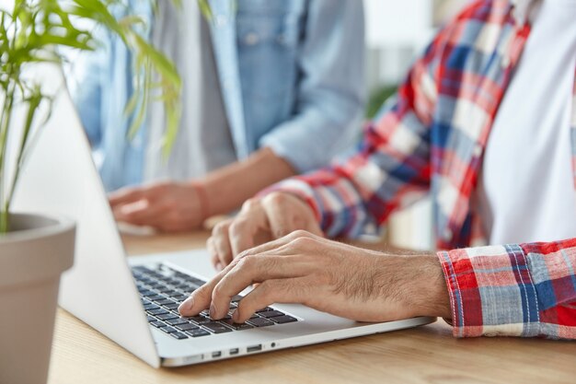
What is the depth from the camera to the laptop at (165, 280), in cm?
98.3
